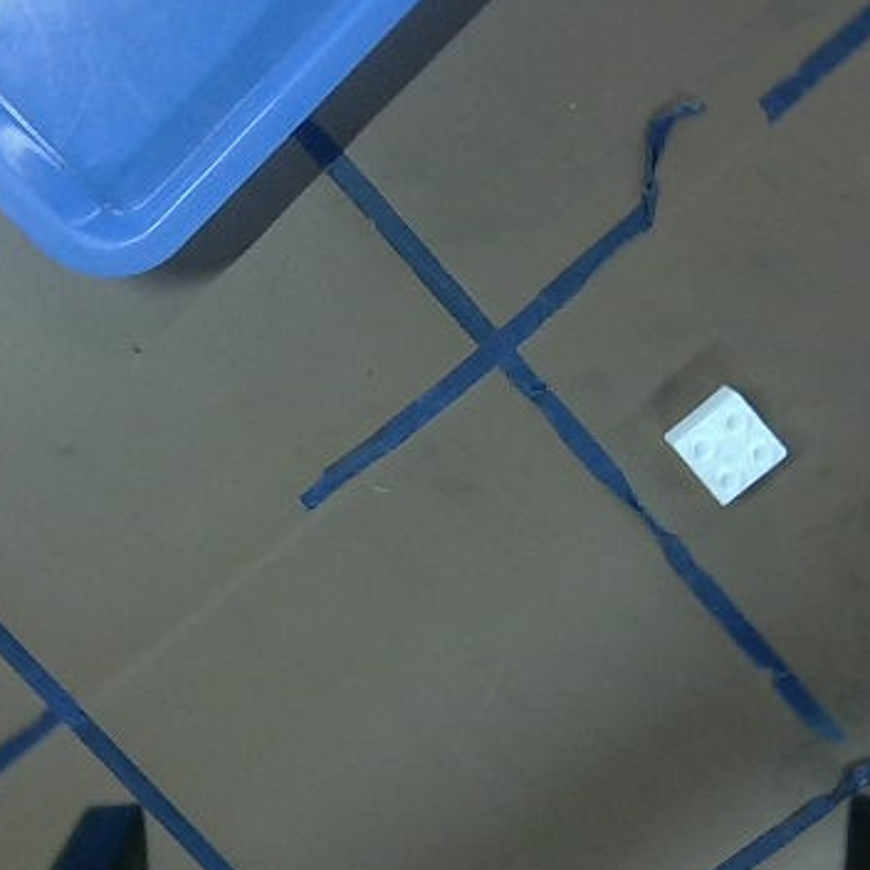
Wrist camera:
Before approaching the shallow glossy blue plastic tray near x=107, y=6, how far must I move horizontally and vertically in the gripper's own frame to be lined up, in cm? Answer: left by 12.7 centimetres, up by 18.2 centimetres
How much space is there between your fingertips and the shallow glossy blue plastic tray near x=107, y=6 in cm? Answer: about 37.5 centimetres
